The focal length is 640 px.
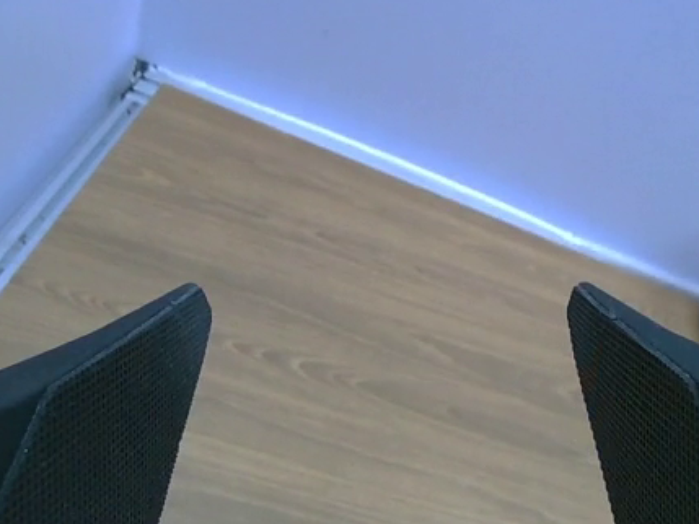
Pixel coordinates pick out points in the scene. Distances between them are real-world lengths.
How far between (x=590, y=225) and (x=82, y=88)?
653 mm

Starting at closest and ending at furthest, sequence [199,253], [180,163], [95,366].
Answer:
[95,366]
[199,253]
[180,163]

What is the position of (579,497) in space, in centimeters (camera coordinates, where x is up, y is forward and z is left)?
(-22.7, 61.1, -22.2)

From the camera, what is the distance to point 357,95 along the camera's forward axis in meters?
0.782

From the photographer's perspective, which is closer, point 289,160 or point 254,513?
point 254,513

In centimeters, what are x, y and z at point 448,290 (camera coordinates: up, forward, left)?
(-3.2, 72.5, -11.4)

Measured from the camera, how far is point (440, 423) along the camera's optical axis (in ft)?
2.011

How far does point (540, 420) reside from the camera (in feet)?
2.141

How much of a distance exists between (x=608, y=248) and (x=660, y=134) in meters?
0.191

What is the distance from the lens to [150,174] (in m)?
0.688

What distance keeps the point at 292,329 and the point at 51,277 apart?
21.6 cm

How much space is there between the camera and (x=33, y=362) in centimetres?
10.5

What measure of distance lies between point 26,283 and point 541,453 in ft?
1.635

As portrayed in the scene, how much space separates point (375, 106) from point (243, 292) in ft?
0.990

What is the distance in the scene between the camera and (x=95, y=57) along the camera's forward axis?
68.9 centimetres

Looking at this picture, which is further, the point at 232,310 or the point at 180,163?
the point at 180,163

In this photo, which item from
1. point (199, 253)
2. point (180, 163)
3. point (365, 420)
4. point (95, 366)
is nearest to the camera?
point (95, 366)

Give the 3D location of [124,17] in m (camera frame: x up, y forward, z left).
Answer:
(0.276, 0.722, 0.252)

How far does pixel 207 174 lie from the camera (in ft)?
2.347

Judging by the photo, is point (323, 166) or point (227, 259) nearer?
point (227, 259)

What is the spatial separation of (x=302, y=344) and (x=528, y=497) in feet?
0.839

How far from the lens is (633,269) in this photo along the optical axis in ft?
2.841

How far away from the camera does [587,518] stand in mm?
600
